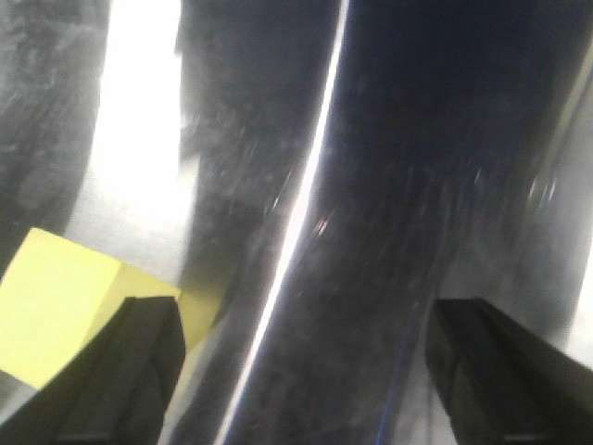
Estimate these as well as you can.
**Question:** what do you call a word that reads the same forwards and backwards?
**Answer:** a palindrome

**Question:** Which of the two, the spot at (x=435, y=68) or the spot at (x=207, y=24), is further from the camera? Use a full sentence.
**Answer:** Comparing the spot at (x=207, y=24) and the spot at (x=435, y=68), the more distant object is the spot at (x=207, y=24).

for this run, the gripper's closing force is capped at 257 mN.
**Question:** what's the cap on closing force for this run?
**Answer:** 257 mN

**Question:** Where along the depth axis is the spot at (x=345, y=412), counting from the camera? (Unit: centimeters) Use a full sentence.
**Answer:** The spot at (x=345, y=412) appears at a camera distance of 22.6 centimeters.

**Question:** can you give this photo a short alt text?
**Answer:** yellow block on a shiny dark surface

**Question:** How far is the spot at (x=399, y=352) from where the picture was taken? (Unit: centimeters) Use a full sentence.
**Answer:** The photo places the spot at (x=399, y=352) at a depth of 22.9 centimeters.

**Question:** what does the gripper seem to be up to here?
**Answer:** probably reaching for or placing a block

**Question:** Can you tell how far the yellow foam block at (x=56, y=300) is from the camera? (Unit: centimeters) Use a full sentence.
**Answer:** Looking through the camera, the yellow foam block at (x=56, y=300) is about 17.2 centimeters away.

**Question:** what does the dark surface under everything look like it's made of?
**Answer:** it looks like a smooth, shiny material, maybe metal or glossy plastic.

